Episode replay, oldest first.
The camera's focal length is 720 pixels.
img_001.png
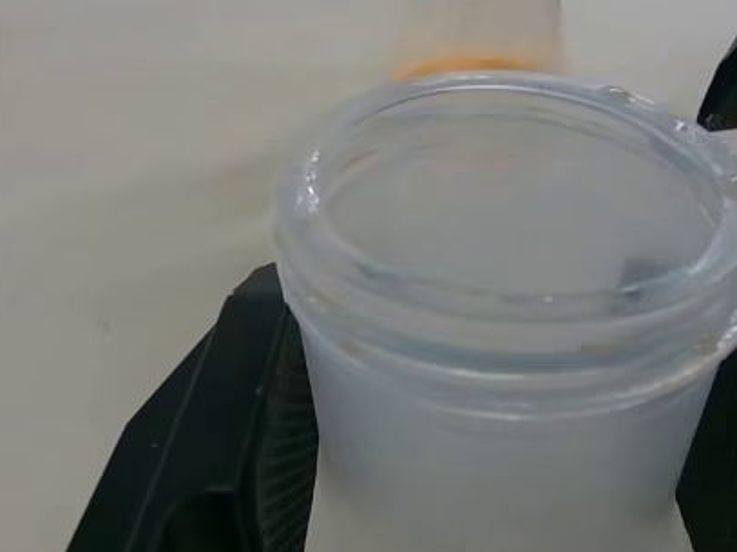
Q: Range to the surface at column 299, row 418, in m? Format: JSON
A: {"answer_m": 0.073}
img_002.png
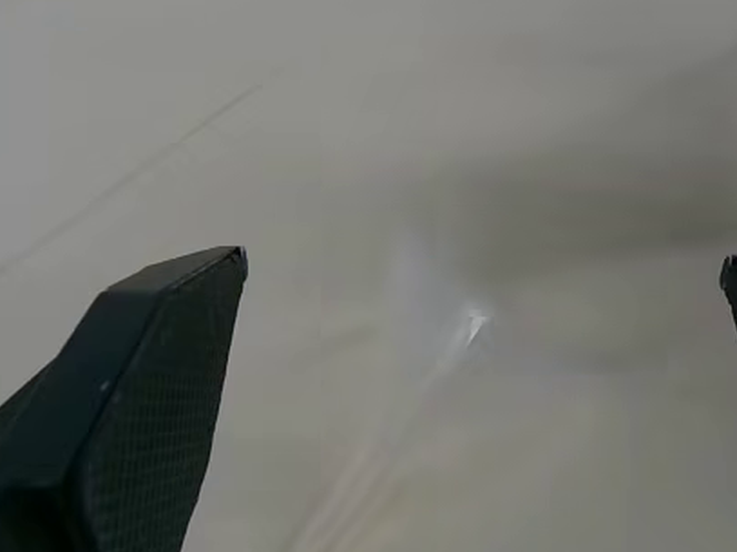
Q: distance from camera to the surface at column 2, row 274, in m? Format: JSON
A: {"answer_m": 0.291}
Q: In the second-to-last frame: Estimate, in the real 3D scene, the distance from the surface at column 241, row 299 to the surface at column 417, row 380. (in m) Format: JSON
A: {"answer_m": 0.023}
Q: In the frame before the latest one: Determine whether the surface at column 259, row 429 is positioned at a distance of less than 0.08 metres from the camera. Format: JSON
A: {"answer": true}
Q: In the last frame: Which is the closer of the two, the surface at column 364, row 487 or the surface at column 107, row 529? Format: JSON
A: {"answer": "surface at column 107, row 529"}
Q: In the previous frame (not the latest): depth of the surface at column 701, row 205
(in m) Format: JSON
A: {"answer_m": 0.071}
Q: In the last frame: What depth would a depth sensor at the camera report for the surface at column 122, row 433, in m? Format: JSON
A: {"answer_m": 0.066}
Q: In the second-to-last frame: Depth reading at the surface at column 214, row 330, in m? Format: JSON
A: {"answer_m": 0.072}
